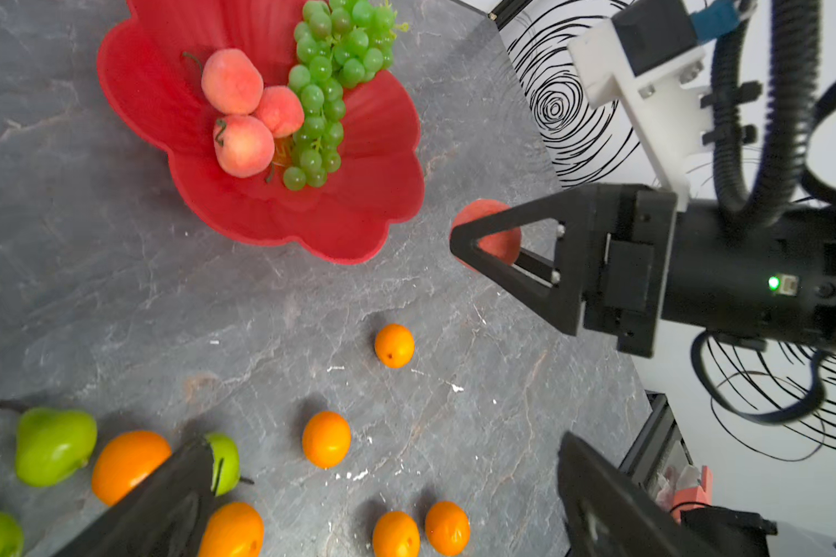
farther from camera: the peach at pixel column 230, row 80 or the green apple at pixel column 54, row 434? Farther: the peach
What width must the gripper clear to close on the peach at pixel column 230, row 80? About 3.9 cm across.
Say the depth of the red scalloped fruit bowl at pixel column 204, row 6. Depth: 28.8 cm.
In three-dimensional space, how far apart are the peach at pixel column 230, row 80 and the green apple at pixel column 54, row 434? My estimate is 20.9 cm.
